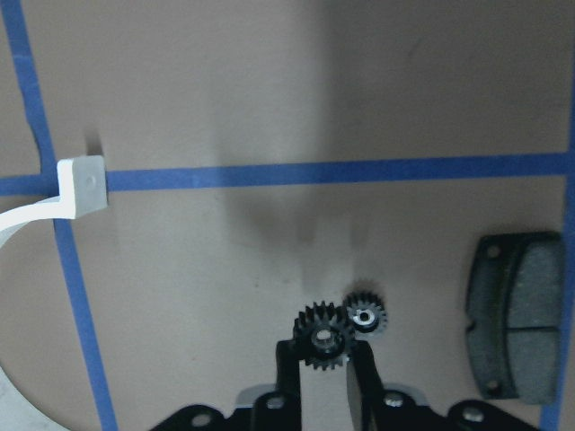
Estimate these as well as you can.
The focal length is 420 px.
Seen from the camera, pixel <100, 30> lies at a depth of 17.2cm.
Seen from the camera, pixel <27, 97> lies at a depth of 18.5cm.
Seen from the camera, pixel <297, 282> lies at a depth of 19.7cm.
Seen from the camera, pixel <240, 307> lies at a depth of 20.4cm.
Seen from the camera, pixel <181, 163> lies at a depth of 18.8cm.
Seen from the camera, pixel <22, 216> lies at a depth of 18.1cm.
